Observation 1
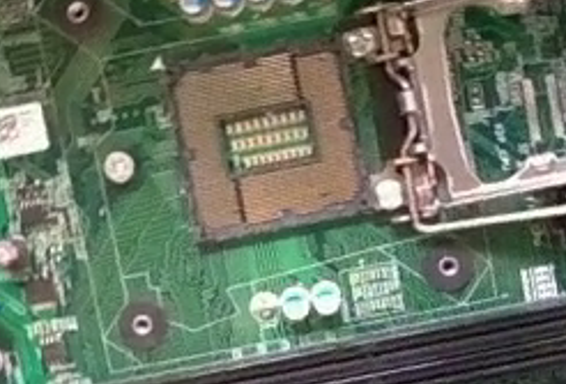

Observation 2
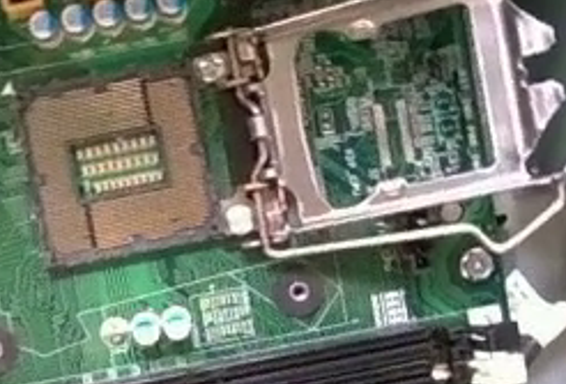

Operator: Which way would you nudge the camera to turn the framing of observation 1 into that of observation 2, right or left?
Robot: right
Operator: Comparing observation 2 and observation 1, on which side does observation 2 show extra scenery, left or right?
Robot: right
